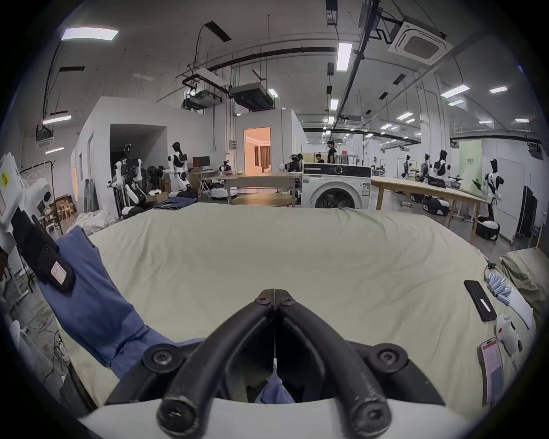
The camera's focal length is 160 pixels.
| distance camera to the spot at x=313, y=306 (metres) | 0.28 |
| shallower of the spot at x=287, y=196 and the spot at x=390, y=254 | spot at x=390, y=254 |
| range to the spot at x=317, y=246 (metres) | 0.50 |
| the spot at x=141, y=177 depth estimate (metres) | 2.43 |
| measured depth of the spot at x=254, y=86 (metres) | 3.93 |
